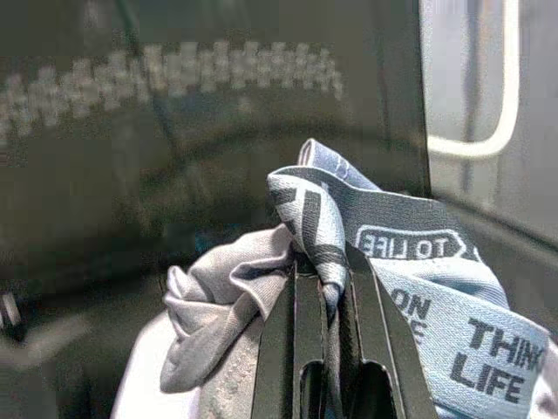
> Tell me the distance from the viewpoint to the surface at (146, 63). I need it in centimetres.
26.8 centimetres.
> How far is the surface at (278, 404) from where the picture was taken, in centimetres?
6.3 centimetres.
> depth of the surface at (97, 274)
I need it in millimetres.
298 millimetres.
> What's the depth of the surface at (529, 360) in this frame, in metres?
0.103 metres.
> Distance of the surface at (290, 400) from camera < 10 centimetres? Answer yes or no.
Yes.
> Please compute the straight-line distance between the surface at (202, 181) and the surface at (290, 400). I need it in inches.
10.5 inches.
